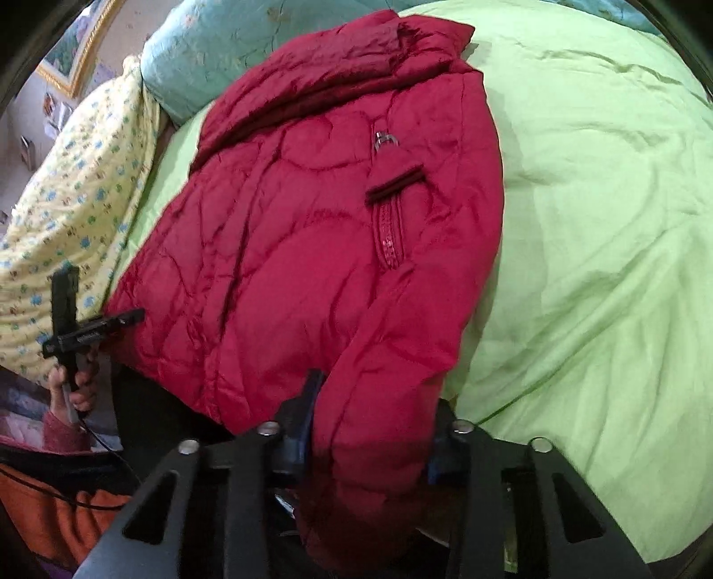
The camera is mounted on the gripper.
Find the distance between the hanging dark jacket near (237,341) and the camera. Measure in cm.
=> not in frame
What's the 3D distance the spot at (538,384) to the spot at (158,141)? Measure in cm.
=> 107.0
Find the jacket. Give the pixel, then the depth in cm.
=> (303,250), 16.7 centimetres
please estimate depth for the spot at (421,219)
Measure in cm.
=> 13.5
